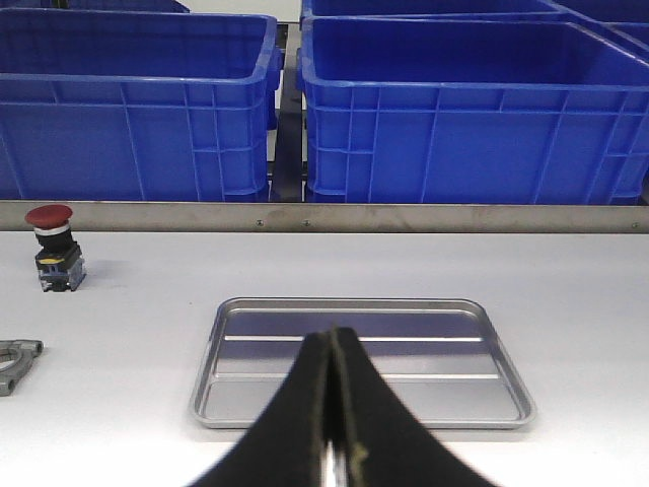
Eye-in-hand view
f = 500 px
Pick the nearer of the silver-grey tray seen at (362,318) and the spot at pixel (524,109).
Options: the spot at pixel (524,109) | the silver-grey tray seen at (362,318)
the silver-grey tray seen at (362,318)
Taking depth into account, what's the distance between the silver-grey tray seen at (362,318) and the spot at pixel (131,295)?
Options: 40.4 cm | 21.9 cm
21.9 cm
Could you tell me how far apart the spot at pixel (439,315) and the spot at pixel (187,194) really are?
Options: 32.4 cm | 14.8 cm
32.4 cm
Where along the depth axis is the spot at pixel (187,194), counting from the camera?
Options: 59.2 cm | 32.3 cm
59.2 cm
The spot at pixel (554,236) is it farther from camera than the spot at pixel (439,315)?
Options: No | Yes
Yes
From the viewpoint of this shot, is the spot at pixel (535,362) under 20 cm away?
Options: Yes | No
No
